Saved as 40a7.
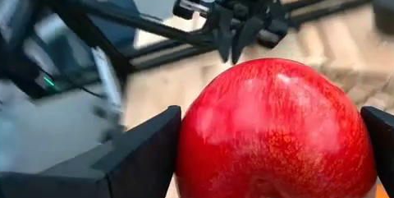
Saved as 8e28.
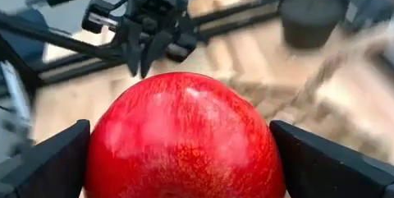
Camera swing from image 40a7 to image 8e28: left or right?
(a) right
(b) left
a
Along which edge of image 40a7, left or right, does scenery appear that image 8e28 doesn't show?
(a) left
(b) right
a
